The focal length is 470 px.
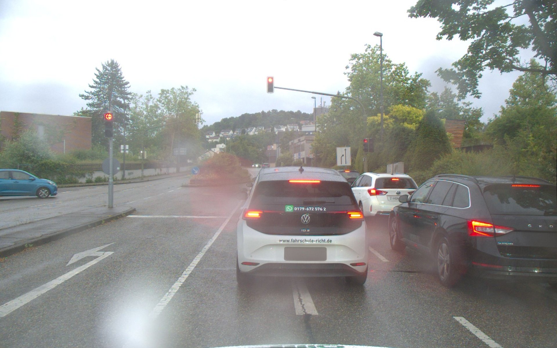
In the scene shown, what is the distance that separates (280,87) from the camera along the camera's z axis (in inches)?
1157

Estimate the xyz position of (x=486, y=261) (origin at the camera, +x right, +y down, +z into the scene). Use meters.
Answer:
(2.39, 1.01, 5.52)

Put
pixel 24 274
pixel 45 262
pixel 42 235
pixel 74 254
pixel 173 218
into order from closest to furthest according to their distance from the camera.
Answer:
pixel 24 274
pixel 45 262
pixel 74 254
pixel 42 235
pixel 173 218

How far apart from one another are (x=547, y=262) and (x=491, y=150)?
17.7 metres

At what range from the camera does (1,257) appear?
774 cm

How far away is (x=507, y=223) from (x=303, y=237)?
244cm

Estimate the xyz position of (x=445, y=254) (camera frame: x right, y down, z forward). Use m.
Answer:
(2.28, 1.12, 6.56)

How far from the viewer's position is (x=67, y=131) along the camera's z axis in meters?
76.7

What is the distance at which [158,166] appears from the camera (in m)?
66.0

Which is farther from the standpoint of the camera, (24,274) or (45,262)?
(45,262)

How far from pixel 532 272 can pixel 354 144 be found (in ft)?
123

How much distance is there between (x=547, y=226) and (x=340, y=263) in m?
2.44

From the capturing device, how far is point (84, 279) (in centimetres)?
641

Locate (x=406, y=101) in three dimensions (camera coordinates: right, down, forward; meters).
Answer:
(15.06, -8.10, 56.99)

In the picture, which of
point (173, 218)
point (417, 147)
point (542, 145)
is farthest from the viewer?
point (417, 147)

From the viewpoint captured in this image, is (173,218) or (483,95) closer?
(173,218)

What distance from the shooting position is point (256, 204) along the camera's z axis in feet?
19.3

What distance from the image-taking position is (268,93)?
29248 mm

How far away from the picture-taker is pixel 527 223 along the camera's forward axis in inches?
217

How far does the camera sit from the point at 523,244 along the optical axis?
5.47m

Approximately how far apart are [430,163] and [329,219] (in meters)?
21.2

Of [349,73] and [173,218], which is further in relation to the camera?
[349,73]

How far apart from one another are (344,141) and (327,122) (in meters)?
12.3
